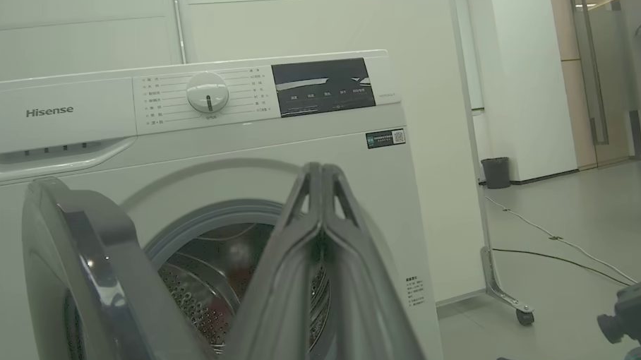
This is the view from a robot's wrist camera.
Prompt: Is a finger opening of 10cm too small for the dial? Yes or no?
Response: no

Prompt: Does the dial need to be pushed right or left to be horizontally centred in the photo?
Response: right

